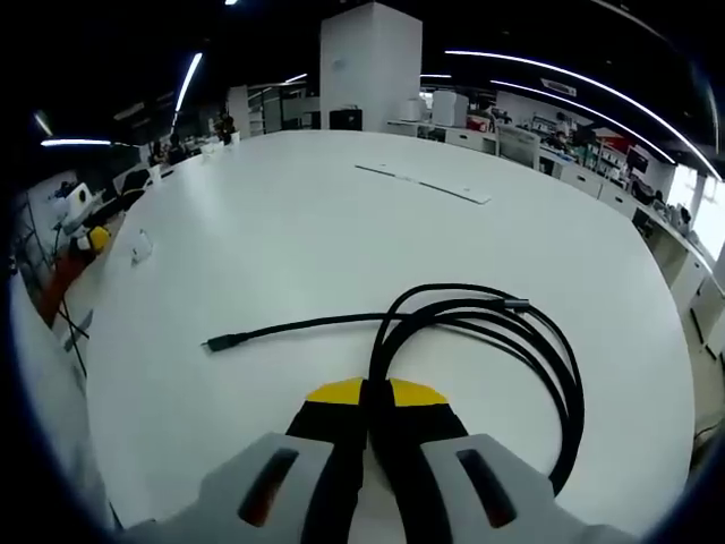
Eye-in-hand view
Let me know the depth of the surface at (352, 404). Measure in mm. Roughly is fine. 86mm
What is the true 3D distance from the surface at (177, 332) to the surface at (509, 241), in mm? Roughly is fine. 375mm
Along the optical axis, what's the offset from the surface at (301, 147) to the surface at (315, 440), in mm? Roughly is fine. -732mm
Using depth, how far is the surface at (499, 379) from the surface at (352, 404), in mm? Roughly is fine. 104mm
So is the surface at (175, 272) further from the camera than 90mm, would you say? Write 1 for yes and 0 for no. 1
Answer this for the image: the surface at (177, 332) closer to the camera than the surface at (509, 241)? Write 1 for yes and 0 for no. 1
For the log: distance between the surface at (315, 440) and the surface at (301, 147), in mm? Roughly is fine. 954mm
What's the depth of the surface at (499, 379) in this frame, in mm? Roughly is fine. 134mm
